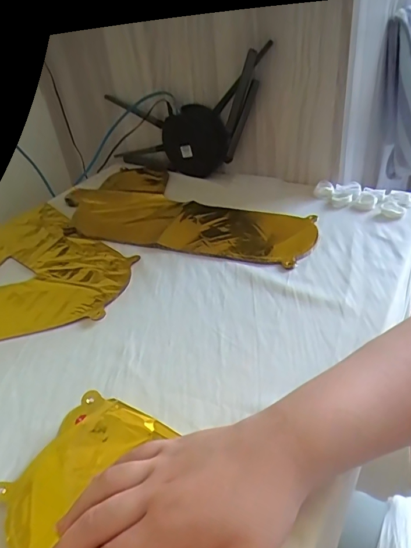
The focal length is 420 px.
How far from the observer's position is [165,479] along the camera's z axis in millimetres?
254

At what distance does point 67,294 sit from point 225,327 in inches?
7.52

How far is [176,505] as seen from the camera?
23.7 cm

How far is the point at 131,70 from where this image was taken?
0.702 m

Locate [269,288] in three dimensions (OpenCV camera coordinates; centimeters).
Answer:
(7.0, 1.5, 45.4)

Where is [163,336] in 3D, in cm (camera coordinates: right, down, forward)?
(-4.1, 6.1, 40.9)

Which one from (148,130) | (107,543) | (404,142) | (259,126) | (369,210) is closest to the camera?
(107,543)

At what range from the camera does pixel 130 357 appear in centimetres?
39.0

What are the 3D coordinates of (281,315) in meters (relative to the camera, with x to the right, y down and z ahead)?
(0.076, 0.041, 0.420)

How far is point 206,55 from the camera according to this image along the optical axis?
0.629 metres

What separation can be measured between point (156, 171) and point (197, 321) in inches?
16.89

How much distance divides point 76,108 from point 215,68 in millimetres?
309

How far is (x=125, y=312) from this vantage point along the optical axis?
1.463 ft

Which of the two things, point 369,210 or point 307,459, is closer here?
point 307,459

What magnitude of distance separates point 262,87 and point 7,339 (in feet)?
1.572

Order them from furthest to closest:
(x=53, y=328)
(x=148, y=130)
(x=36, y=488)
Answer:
(x=148, y=130) → (x=53, y=328) → (x=36, y=488)

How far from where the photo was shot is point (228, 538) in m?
0.230

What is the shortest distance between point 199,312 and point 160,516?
0.221 metres

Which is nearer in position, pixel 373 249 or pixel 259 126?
pixel 373 249

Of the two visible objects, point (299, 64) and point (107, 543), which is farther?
point (299, 64)

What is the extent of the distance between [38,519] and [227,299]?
25.5 centimetres

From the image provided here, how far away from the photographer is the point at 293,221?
0.569m

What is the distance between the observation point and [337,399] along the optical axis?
27.1 cm
